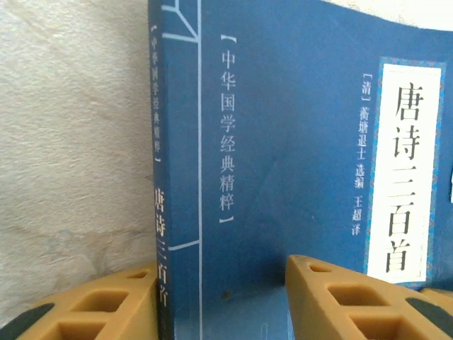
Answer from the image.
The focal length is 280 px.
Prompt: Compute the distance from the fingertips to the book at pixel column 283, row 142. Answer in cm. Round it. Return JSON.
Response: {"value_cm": 5}

